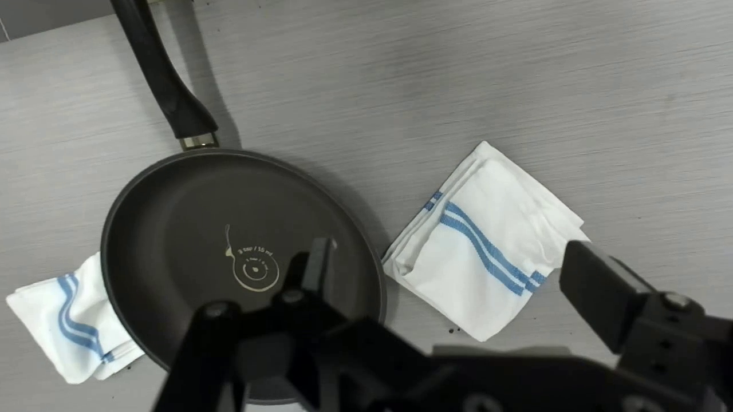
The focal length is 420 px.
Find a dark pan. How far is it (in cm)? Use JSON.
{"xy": [205, 212], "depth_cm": 48.4}
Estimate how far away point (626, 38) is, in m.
0.370
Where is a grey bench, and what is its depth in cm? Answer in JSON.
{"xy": [573, 86], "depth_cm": 39.0}
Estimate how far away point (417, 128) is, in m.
0.420
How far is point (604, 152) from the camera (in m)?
0.407
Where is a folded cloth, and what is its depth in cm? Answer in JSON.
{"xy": [486, 240], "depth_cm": 43.4}
